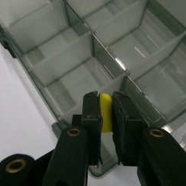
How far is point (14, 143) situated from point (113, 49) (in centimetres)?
14.0

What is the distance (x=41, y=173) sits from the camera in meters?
0.06

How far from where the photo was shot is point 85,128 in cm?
7.4

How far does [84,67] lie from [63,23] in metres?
0.06

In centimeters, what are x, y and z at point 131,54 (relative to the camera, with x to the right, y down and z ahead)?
(4.1, -4.1, 18.1)

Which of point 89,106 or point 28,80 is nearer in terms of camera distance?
point 89,106

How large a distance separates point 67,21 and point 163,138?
0.16 m

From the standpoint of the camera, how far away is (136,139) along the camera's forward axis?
0.236 feet

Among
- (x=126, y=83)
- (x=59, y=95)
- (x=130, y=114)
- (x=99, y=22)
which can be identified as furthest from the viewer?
(x=99, y=22)

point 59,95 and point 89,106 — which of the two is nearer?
point 89,106

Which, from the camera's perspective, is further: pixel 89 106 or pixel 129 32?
pixel 129 32

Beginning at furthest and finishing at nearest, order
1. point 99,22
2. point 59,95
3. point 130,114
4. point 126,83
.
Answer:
point 99,22
point 59,95
point 126,83
point 130,114

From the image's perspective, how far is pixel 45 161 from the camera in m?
0.06

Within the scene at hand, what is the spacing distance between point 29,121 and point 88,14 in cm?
13.7

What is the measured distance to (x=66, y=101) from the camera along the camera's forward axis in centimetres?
16.9

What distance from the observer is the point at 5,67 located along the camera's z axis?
0.18 metres

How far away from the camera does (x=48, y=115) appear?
0.545ft

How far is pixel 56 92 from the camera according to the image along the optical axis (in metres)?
0.17

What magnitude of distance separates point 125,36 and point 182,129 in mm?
113

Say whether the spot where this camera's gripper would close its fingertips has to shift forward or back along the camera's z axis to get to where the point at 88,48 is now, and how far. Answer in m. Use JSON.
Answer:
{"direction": "forward", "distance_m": 0.050}

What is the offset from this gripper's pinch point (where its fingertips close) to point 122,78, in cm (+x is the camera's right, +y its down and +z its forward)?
(1.8, -1.8, 2.2)

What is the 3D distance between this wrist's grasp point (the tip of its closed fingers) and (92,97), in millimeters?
18

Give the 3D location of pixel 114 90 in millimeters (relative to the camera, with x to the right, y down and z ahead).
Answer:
(19, -2, 149)

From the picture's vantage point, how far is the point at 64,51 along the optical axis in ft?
0.47

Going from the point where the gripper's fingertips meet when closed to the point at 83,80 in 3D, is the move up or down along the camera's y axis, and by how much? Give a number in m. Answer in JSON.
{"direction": "up", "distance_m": 0.020}

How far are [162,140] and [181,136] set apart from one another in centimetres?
7.8

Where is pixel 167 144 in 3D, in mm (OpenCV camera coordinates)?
(27, 18, 61)
